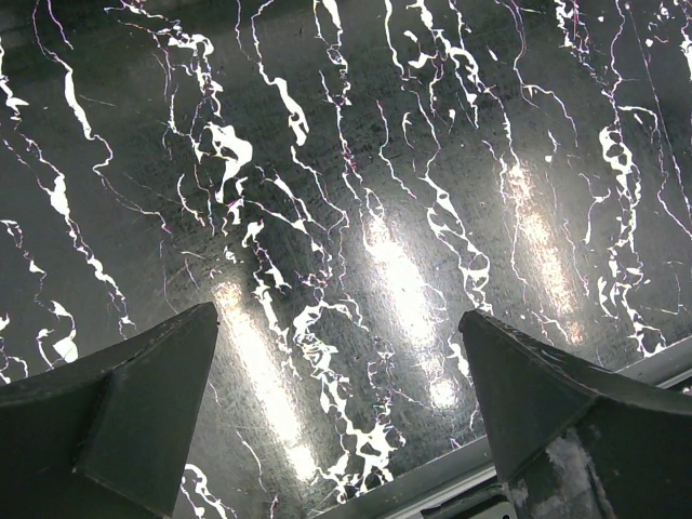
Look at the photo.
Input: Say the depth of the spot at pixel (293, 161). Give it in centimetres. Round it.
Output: 32 centimetres
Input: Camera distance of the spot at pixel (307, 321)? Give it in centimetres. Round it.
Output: 33 centimetres
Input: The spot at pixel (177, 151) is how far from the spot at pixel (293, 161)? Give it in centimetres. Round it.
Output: 8 centimetres
